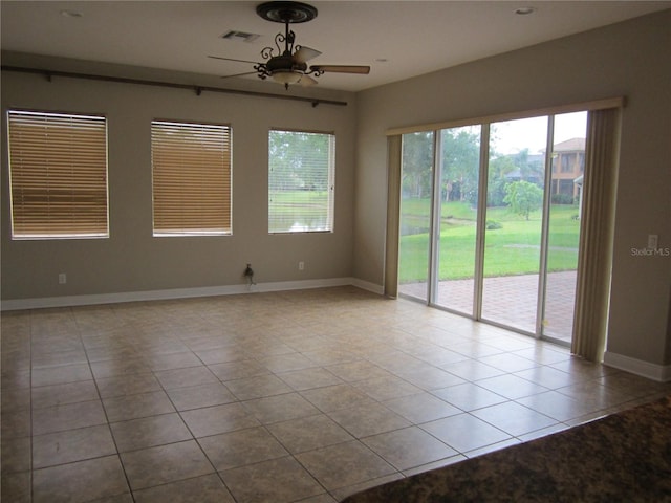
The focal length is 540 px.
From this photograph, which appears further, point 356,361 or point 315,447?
point 356,361

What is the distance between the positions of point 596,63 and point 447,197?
7.29 feet

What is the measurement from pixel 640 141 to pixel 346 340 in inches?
119

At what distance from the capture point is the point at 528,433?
10.5 ft

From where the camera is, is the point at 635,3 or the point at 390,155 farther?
the point at 390,155

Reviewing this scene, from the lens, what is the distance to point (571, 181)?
4848 mm

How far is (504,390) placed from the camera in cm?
393

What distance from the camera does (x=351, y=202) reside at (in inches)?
312

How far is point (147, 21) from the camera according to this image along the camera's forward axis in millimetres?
4605

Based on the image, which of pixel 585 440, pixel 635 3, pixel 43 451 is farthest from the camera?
pixel 635 3

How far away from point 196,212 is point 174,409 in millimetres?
3793

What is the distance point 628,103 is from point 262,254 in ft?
15.4

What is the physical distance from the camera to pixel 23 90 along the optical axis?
582 centimetres

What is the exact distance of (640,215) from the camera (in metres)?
4.24

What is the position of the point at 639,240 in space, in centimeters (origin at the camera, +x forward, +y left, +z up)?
(426, -240, 9)

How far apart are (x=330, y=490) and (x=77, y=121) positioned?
209 inches

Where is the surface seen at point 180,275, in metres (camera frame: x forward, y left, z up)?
(6.87, 1.98, -0.30)

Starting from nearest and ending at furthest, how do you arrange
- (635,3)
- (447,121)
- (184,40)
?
(635,3)
(184,40)
(447,121)

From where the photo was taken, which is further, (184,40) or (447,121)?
(447,121)

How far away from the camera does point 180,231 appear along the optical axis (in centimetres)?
684

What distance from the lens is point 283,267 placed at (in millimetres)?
7539

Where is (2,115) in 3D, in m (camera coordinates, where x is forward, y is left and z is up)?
(5.79, 3.58, 1.46)

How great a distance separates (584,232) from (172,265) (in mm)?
4745
